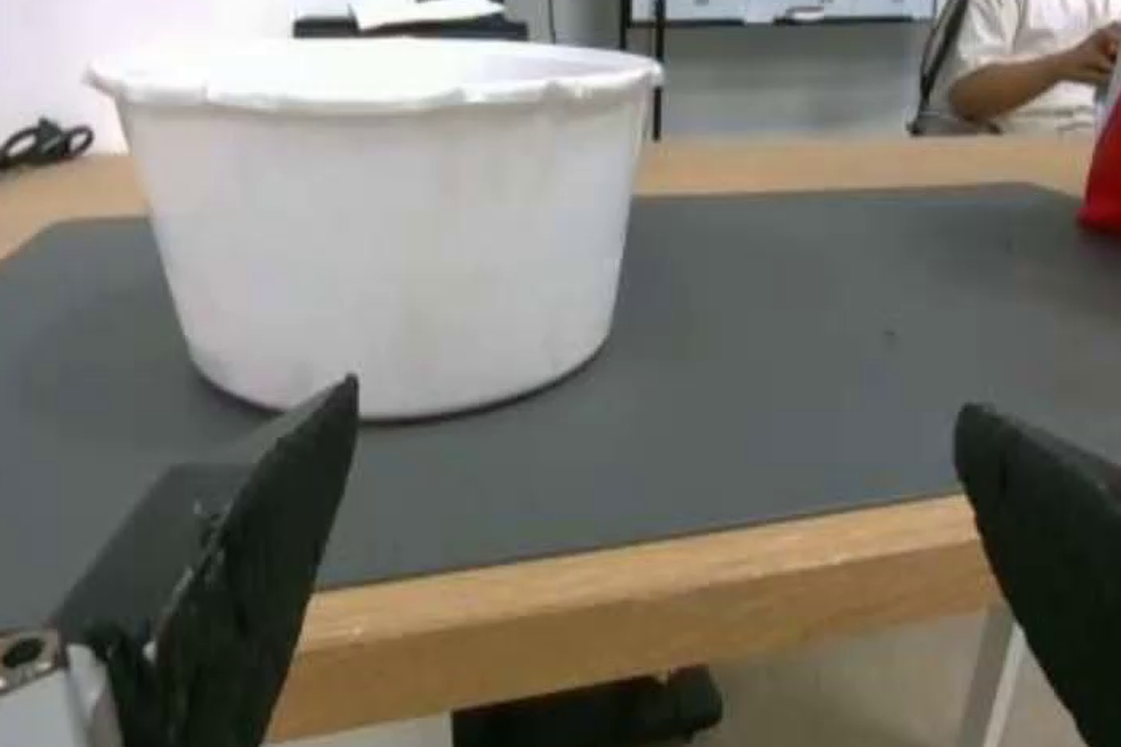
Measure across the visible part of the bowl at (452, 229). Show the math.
Real span ≈ 18.6 cm
Edge pixels: (154, 229), (626, 229)
Span in the image = 626 − 154 = 472 px
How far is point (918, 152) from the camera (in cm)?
85.3
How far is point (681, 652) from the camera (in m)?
0.254
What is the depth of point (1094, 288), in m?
0.477
